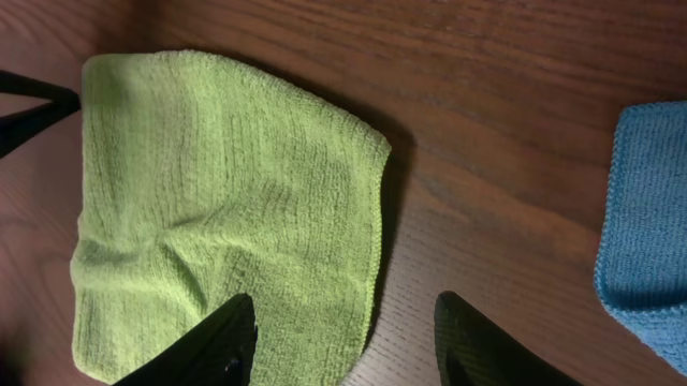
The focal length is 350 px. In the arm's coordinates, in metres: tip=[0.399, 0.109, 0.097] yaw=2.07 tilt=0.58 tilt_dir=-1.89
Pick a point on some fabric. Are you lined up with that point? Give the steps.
Fabric: pixel (642, 250)
Going straight down, the gripper lands at: (420, 252)
Error right in the picture ≈ 0.096 m
Error up in the picture ≈ 0.009 m
Picture right, in the arm's axes = (cos(yaw), sin(yaw)) = (cos(2.07), sin(2.07)) = (-0.479, 0.878)
Picture up, in the arm's axes = (-sin(yaw), cos(yaw)) = (-0.878, -0.479)
Move = error right × picture right + error up × picture up = 0.096 × (-0.479, 0.878) + 0.009 × (-0.878, -0.479) = (-0.054, 0.080) m
New position = tip + move = (0.399, 0.109) + (-0.054, 0.080) = (0.345, 0.189) m
Length of the move = √((-0.054)² + 0.080²) = 0.097 m
Lined up (within 0.02 m)? 0.097 ≥ 0.02, so no
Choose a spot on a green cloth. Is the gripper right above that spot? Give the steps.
Green cloth: pixel (232, 166)
Going straight down, the gripper lands at: (420, 252)
Error right in the picture ≈ -0.133 m
Error up in the picture ≈ 0.051 m
Picture right, in the arm's axes = (cos(yaw), sin(yaw)) = (cos(2.07), sin(2.07)) = (-0.479, 0.878)
Picture up, in the arm's axes = (-sin(yaw), cos(yaw)) = (-0.878, -0.479)
Move = error right × picture right + error up × picture up = -0.133 × (-0.479, 0.878) + 0.051 × (-0.878, -0.479) = (0.019, -0.141) m
New position = tip + move = (0.399, 0.109) + (0.019, -0.141) = (0.418, -0.032) m
Length of the move = √(0.019² + (-0.141)²) = 0.142 m
Lined up (within 0.02 m)? 0.142 ≥ 0.02, so no
